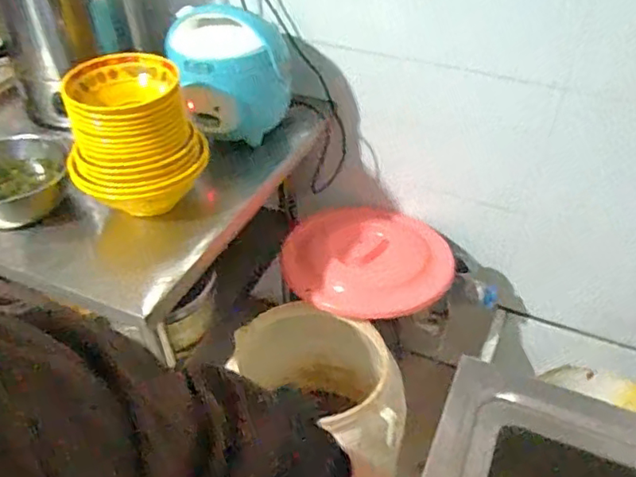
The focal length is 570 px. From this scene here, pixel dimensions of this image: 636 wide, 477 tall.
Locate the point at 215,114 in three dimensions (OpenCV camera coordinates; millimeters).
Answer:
(-198, -237, 1120)

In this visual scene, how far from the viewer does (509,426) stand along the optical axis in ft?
2.266

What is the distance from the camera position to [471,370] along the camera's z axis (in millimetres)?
748

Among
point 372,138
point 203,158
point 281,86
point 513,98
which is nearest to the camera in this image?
point 203,158

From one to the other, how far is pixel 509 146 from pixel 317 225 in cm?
48.2

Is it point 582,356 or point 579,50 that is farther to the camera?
point 582,356

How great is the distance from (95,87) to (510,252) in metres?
1.029

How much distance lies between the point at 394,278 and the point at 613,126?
0.563 metres

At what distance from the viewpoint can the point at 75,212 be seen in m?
1.051

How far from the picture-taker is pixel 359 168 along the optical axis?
4.747 ft

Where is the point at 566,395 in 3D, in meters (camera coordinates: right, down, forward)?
(0.314, 0.199, 0.713)

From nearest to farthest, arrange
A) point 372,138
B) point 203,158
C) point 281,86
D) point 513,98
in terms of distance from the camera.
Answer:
point 203,158
point 281,86
point 513,98
point 372,138

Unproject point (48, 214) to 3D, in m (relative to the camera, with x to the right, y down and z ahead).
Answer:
(-0.483, -0.043, 1.042)

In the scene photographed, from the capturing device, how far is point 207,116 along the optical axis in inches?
43.81

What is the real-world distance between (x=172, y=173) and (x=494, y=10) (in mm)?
691

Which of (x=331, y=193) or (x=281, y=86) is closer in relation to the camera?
(x=281, y=86)

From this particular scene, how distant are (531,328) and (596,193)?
1.166 ft

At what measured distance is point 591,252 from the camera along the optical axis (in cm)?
136.7

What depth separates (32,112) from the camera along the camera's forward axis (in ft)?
4.294

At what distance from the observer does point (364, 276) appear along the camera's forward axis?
1.205 m

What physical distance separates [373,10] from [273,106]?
31.1cm

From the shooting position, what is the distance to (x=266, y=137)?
3.902 ft
